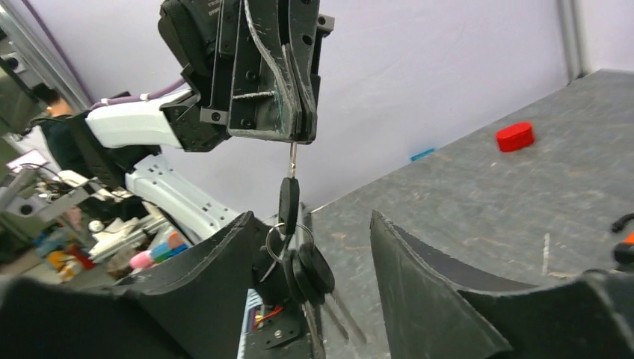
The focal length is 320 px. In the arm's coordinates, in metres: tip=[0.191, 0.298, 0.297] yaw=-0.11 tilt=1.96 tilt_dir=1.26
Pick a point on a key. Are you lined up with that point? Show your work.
Key: pixel (315, 265)
Going straight down, the gripper lands: below the picture
Gap right in the picture ≈ -0.012 m
Gap up in the picture ≈ 0.000 m
Picture right, in the arm's axes = (cos(yaw), sin(yaw)) = (cos(-0.11), sin(-0.11)) = (0.994, -0.110)
Picture up, in the arm's axes = (-sin(yaw), cos(yaw)) = (0.110, 0.994)
Move = gap right × picture right + gap up × picture up = -0.012 × (0.994, -0.110) + 0.000 × (0.110, 0.994) = (-0.012, 0.001) m
Target = tip + move = (0.191, 0.298) + (-0.012, 0.001) = (0.179, 0.299) m
Length of the move = √((-0.012)² + 0.001²) = 0.012 m
Lined up (within 0.02 m)? 0.012 < 0.02, so yes
